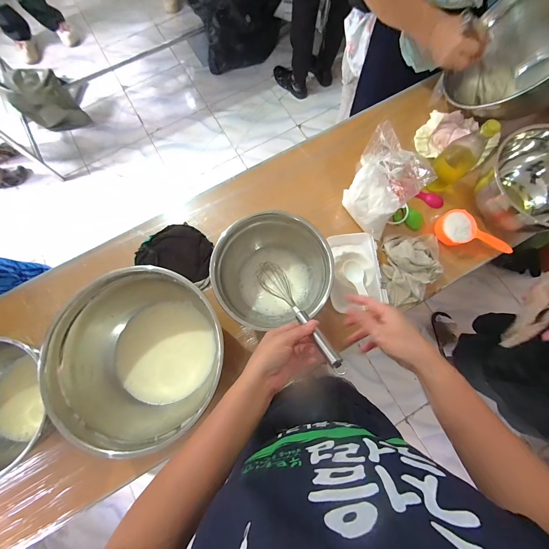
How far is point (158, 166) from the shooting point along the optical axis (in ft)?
4.802

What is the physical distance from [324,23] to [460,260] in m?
1.512

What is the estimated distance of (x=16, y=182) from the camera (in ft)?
4.535

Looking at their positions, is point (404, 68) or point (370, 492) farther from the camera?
point (404, 68)

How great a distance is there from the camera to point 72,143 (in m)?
1.488

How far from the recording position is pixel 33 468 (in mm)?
489

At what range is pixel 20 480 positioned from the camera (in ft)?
1.573

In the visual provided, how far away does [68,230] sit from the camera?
1404mm

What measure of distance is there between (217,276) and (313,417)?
0.272 metres

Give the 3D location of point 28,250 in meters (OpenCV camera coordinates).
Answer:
(-1.286, -0.127, 1.354)

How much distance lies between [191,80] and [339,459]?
6.468 ft

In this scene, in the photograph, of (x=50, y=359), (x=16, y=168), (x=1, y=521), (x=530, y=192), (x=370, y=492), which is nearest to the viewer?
(x=370, y=492)

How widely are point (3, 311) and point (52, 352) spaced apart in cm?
27.9

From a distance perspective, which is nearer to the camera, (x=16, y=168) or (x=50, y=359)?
(x=50, y=359)

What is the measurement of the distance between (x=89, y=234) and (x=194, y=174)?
657 millimetres

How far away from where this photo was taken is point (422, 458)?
0.235 m

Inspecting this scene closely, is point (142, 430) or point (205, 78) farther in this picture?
point (205, 78)

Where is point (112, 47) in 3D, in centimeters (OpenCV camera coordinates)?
(-101.3, -142.0, 162.4)

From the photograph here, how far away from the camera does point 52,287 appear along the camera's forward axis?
22.56 inches

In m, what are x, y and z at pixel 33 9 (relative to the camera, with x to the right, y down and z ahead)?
(-1.309, -1.442, 1.410)

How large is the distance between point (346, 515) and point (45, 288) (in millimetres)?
693

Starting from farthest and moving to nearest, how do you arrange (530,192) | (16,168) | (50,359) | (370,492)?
1. (16,168)
2. (530,192)
3. (50,359)
4. (370,492)

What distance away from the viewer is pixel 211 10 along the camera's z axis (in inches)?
53.70
